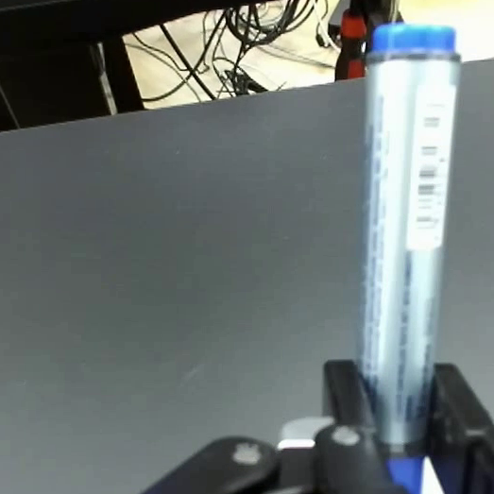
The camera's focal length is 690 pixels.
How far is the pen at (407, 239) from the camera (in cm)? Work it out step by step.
Real size ≈ 1.7 cm
Edges: (366, 236), (444, 243)
Size in the image = sqrt((444 - 366)^2 + (243 - 236)^2) = 78 px
Distance = focal length * real size / size in the image = 690 * 1.7 / 78 = 15.0 cm
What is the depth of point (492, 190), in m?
0.380
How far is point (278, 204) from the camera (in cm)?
38.1
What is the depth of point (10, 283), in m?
0.361
